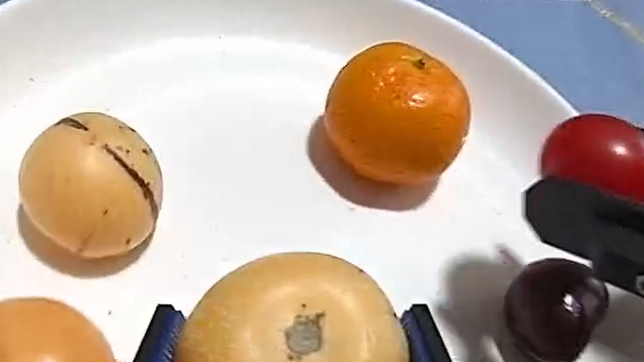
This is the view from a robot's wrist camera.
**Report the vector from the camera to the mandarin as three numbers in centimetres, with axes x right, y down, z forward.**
(3.2, -1.8, 18.0)

